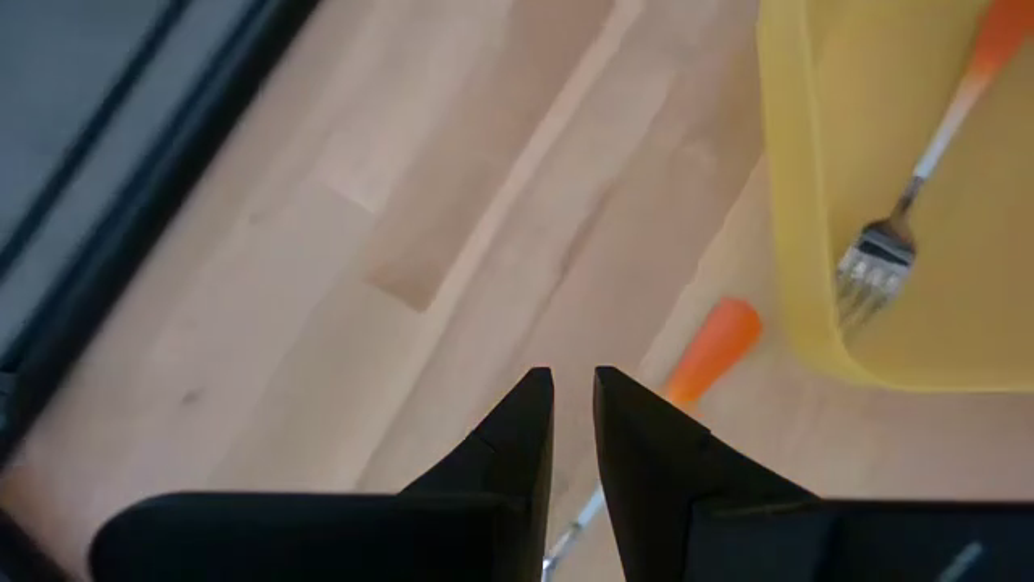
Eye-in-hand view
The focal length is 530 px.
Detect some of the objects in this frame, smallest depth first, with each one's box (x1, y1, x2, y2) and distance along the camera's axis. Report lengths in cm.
- orange handled fork: [837, 0, 1034, 336], 19.1 cm
- orange handled fork: [541, 297, 763, 582], 21.5 cm
- yellow plastic bin: [759, 0, 1034, 391], 22.6 cm

